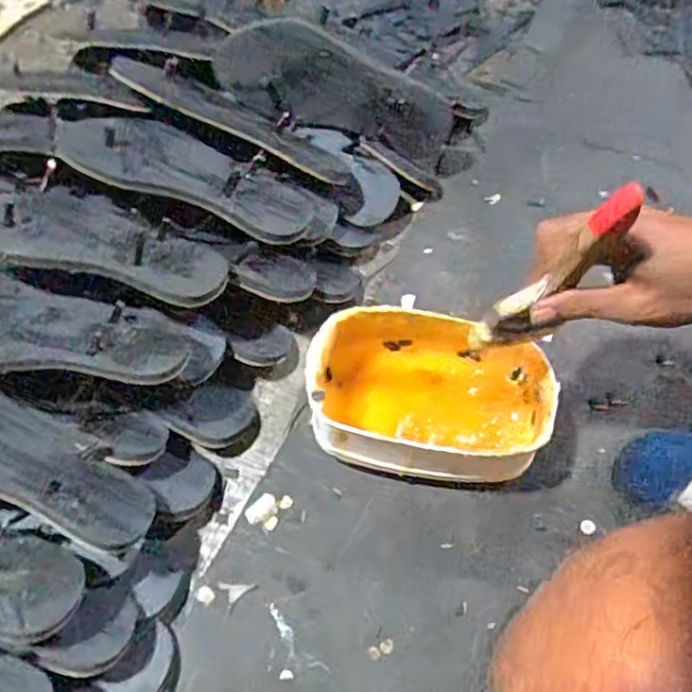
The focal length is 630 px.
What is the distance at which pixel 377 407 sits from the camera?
1.960 feet

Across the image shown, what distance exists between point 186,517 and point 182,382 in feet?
0.386

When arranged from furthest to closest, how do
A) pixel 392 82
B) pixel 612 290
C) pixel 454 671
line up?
pixel 392 82
pixel 454 671
pixel 612 290

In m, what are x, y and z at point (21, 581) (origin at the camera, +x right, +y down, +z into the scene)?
(-0.231, 0.168, 0.446)

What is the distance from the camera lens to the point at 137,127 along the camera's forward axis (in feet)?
1.953

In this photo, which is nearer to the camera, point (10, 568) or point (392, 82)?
point (10, 568)

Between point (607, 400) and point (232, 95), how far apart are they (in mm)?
469

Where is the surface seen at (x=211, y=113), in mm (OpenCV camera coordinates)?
(-126, -217, 587)

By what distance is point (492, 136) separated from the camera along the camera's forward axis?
0.732 meters

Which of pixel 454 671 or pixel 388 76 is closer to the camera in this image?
pixel 454 671

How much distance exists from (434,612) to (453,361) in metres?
0.218

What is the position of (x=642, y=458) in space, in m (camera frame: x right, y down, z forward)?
(0.262, 0.099, 0.555)

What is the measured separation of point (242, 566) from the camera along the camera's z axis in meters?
0.540

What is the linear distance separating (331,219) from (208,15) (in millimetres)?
264

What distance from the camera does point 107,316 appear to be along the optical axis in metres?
0.534

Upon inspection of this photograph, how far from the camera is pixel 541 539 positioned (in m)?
0.543

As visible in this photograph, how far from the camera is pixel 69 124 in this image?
598mm

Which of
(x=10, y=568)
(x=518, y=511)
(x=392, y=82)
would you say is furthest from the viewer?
(x=392, y=82)

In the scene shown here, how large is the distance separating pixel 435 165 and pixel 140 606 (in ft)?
1.708

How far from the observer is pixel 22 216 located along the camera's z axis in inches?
21.23

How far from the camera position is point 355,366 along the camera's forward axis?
23.67 inches

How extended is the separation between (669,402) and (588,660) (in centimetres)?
52.1

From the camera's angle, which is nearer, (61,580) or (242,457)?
(61,580)
